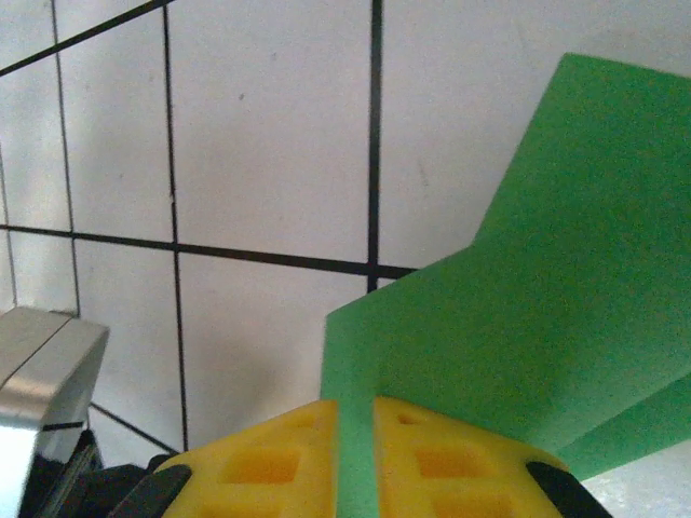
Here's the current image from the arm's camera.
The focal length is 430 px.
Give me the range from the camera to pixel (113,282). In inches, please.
8.6 inches
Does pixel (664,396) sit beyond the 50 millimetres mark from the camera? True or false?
True
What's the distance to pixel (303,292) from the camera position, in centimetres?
14.5 centimetres
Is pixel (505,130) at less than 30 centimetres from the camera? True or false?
True
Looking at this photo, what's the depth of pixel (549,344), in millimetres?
68 millimetres
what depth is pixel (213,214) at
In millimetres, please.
167 millimetres
